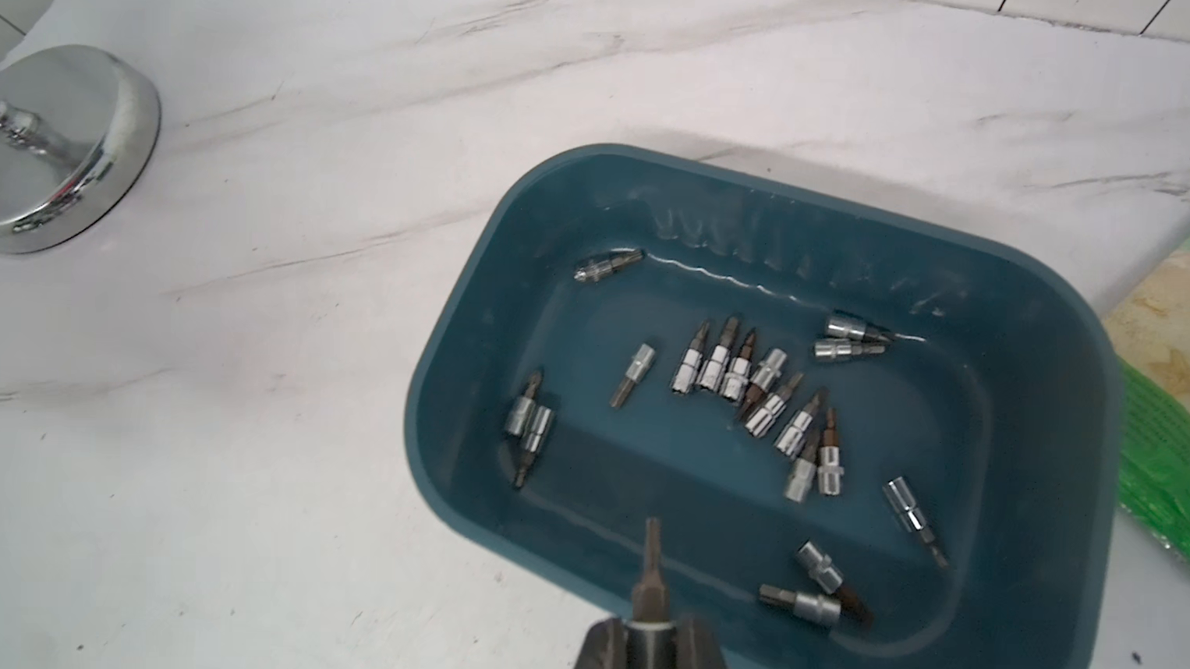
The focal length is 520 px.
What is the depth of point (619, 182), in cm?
25.4
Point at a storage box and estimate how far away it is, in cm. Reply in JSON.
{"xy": [440, 386], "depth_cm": 22.2}
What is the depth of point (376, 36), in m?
0.374
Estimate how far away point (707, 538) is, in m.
0.239
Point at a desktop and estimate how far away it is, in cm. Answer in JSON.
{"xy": [245, 450], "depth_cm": 28.1}
